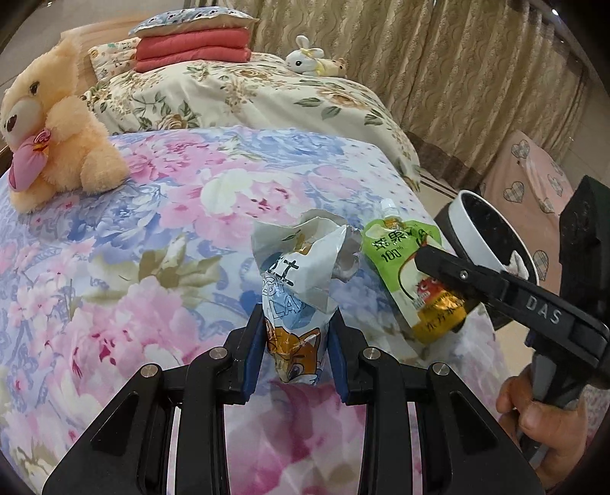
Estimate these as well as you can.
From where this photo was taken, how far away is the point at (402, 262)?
around 16.6 cm
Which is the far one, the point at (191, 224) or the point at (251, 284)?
the point at (191, 224)
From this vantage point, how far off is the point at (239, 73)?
around 63.0 cm
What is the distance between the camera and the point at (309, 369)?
around 9.9 cm
